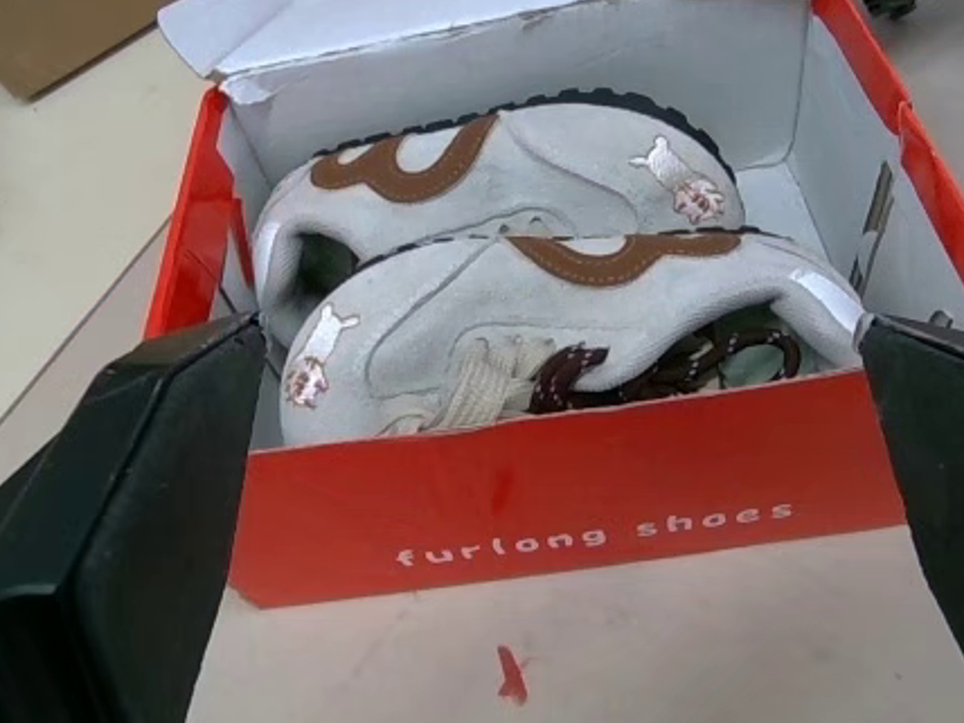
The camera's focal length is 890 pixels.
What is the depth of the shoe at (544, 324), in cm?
23.2
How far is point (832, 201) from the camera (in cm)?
27.9
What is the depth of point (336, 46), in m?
0.287
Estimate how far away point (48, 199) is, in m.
0.396
